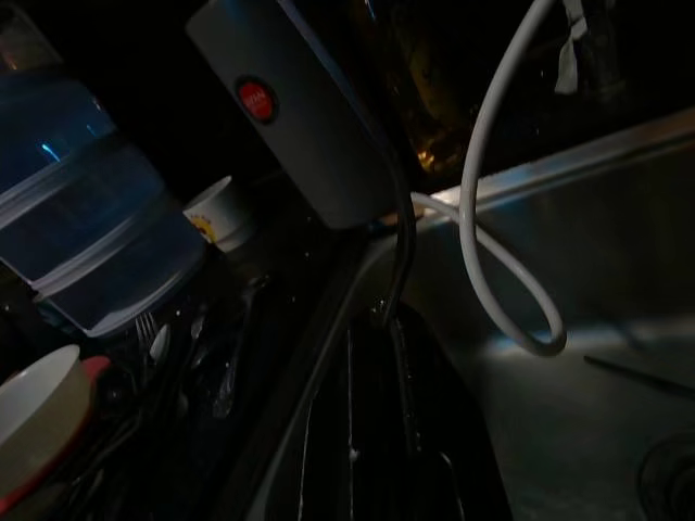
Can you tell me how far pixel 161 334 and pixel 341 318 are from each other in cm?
18.1

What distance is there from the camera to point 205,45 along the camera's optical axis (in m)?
0.405

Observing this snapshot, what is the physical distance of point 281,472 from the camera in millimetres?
298

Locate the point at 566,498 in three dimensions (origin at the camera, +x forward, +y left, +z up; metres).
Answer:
(0.379, -0.190, -0.217)

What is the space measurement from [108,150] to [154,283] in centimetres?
19.5

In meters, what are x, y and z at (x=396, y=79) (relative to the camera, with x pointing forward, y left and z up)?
(0.431, -0.049, 0.166)

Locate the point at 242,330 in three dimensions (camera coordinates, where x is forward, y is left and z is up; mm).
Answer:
(396, 94, -73)

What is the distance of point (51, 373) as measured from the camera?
416 mm

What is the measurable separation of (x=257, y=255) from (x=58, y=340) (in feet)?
1.196

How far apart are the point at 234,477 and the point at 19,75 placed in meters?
0.546

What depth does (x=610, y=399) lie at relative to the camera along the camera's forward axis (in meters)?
0.422

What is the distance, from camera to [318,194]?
471 millimetres

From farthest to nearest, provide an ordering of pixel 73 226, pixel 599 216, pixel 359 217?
pixel 73 226
pixel 359 217
pixel 599 216

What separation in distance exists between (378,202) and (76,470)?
0.353m

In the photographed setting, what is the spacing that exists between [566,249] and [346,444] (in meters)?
0.413

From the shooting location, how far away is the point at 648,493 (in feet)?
1.166

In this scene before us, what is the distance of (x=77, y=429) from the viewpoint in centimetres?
37.9

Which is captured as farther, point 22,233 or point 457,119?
point 22,233

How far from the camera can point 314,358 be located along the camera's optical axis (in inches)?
14.69

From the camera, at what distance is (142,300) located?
0.631 m

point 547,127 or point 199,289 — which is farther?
point 199,289

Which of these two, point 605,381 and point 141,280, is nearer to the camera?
point 605,381

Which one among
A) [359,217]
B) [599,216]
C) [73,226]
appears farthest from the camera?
[73,226]
